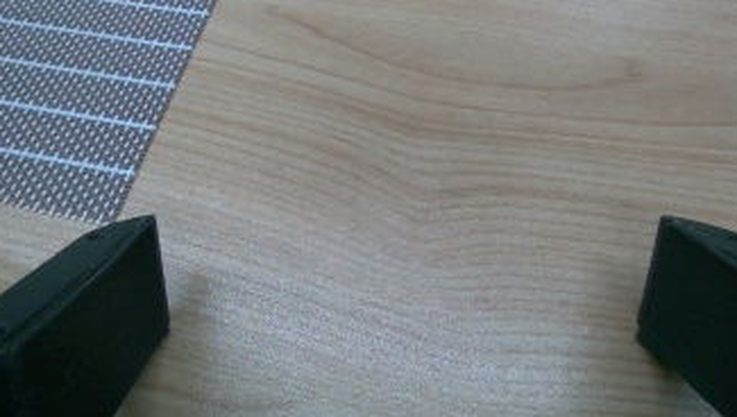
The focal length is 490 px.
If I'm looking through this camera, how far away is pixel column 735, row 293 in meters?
0.068

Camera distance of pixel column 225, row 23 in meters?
0.131

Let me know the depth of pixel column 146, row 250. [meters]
0.079

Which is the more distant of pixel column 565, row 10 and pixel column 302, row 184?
pixel column 565, row 10

